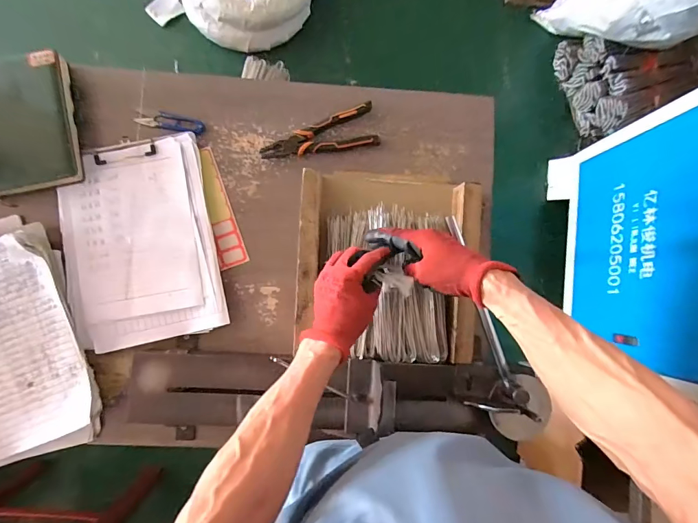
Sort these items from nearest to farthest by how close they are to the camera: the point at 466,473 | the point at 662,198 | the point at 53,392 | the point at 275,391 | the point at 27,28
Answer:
the point at 466,473, the point at 275,391, the point at 53,392, the point at 662,198, the point at 27,28

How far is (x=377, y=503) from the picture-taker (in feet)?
1.005

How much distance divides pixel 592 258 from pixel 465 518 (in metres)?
1.028

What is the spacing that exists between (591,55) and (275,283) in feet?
4.108

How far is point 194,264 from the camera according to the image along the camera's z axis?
59.1 centimetres

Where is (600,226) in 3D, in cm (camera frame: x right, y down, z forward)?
(69.3, -9.7, 106.6)

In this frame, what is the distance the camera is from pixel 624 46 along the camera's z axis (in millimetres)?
1154

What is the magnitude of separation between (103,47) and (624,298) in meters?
1.645

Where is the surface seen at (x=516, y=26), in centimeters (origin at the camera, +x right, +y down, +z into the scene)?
(56.8, -79.5, 130.8)

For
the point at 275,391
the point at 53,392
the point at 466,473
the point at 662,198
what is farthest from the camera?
the point at 662,198

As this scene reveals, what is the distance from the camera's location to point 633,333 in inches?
36.70

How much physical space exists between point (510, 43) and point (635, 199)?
2.302ft

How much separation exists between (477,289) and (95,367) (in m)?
0.567

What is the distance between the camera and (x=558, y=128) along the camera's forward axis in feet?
4.253

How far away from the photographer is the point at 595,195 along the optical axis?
43.07 inches

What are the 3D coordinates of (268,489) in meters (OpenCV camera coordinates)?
(-0.070, 0.199, 0.337)

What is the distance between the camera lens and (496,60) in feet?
4.332

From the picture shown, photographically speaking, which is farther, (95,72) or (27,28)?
(27,28)

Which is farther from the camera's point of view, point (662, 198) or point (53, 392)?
point (662, 198)

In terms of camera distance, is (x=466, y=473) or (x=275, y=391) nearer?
(x=466, y=473)

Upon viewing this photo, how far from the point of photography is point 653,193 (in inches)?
36.07

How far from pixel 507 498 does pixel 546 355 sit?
0.138 m

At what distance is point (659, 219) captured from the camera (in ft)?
2.926
